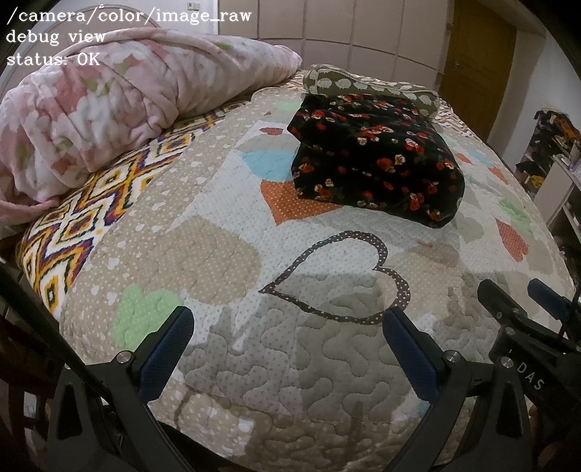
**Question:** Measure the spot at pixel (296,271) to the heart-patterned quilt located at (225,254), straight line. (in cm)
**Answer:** 6.7

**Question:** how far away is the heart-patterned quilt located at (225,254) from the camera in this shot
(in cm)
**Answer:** 20.1

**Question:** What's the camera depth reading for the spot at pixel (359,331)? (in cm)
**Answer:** 15.8

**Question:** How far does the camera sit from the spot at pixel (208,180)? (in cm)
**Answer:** 27.7

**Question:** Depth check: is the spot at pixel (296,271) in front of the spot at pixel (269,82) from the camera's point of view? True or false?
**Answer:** true

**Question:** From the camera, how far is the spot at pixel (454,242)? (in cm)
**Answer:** 22.2

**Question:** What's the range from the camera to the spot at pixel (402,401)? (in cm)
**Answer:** 11.8

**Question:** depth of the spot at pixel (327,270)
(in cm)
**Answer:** 19.6

